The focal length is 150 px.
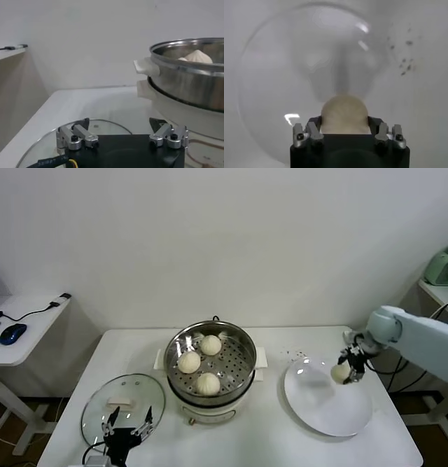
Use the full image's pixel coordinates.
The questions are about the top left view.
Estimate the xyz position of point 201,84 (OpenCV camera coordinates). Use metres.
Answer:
(0.137, 0.001, 0.227)

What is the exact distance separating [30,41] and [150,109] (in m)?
0.569

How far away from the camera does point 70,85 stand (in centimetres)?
71.3

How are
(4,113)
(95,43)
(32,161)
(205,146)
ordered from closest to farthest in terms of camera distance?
(205,146)
(32,161)
(95,43)
(4,113)

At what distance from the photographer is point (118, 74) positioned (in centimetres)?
68.2

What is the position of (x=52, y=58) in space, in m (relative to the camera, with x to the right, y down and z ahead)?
(-0.266, -0.114, 0.665)

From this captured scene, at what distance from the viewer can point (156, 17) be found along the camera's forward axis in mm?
579

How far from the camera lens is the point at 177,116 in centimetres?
28.4

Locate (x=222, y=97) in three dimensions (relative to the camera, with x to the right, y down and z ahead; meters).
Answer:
(0.162, 0.020, 0.217)

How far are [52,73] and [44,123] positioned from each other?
282mm

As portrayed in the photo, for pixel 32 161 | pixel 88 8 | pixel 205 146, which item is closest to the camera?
pixel 205 146

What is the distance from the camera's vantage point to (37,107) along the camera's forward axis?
0.763 m

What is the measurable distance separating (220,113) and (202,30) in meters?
0.480

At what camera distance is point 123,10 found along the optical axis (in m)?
0.576

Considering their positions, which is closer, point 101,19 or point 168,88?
point 168,88

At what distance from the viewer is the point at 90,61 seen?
0.663 m

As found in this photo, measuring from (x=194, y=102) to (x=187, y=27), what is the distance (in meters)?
0.451

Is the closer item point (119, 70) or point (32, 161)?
point (32, 161)

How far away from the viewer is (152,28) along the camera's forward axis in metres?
0.596

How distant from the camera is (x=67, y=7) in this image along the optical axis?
1.914 ft

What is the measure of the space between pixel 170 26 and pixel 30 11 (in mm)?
558

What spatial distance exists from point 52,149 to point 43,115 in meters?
0.187

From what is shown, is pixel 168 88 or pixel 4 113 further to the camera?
pixel 4 113
